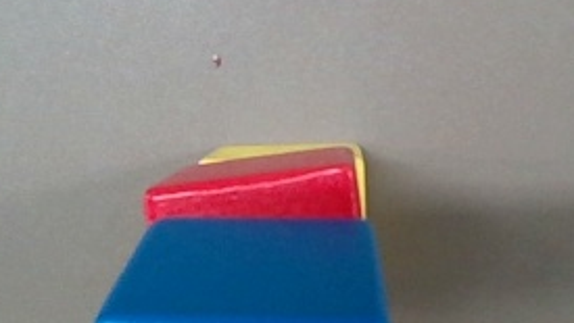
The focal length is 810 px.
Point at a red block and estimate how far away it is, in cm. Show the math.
Location: (309, 182)
Edges: (153, 187), (355, 183)
Apparent size = sqrt((355 - 153)^2 + (187 - 183)^2) = 202 px
Real size: about 5.0 cm
Depth = focal length * real size / apparent size = 810 * 5.0 / 202 = 20.0 cm
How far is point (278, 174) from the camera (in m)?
0.199
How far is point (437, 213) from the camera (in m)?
0.280
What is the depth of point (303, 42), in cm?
27.7
